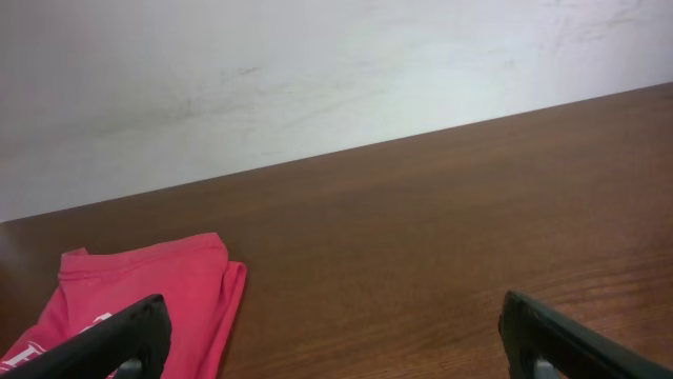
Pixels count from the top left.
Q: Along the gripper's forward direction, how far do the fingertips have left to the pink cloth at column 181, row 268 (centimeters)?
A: 20.3 cm.
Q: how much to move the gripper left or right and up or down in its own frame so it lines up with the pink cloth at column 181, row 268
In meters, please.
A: Left 0.157 m and down 0.150 m.
